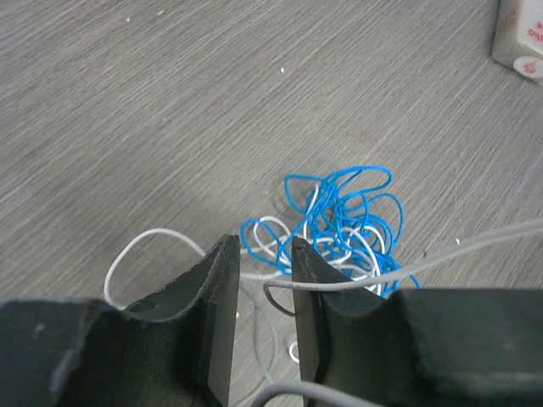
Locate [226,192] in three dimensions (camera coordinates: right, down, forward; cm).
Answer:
(-3.0, -0.8, 22.0)

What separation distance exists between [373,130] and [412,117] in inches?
1.57

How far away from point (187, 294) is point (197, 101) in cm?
16.9

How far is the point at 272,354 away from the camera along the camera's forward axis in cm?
21.4

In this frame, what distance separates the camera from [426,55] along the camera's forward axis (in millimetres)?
282

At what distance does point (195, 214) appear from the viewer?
0.697 feet

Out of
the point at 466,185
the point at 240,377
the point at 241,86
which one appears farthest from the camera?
the point at 466,185

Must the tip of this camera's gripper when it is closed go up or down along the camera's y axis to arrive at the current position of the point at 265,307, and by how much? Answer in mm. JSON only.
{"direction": "down", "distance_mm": 48}

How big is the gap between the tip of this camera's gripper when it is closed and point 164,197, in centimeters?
9.0

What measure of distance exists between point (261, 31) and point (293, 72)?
0.037 m

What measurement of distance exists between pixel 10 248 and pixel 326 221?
0.189 m

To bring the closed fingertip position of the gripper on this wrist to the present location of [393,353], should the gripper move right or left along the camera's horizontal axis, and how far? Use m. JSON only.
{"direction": "right", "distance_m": 0.017}

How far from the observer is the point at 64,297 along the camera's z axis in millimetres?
186

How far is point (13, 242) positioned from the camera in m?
0.183

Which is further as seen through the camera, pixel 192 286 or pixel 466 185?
pixel 466 185

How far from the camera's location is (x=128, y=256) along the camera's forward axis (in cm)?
19.8

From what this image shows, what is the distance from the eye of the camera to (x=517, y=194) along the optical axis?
29.0 cm

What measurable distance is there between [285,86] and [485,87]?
0.627 ft

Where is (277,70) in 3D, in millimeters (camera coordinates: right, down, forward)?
(4, -98, 241)

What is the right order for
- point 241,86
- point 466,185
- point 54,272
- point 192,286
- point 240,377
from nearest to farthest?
point 192,286
point 54,272
point 240,377
point 241,86
point 466,185

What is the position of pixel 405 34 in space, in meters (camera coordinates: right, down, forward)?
(0.113, -0.145, 0.279)

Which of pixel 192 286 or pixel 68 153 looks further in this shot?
pixel 68 153

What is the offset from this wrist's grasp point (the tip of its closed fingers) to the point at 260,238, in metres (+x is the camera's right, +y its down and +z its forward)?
(-0.005, 0.004, 0.073)

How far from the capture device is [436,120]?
276 millimetres

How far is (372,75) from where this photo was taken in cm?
26.4

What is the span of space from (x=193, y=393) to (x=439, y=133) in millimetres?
277
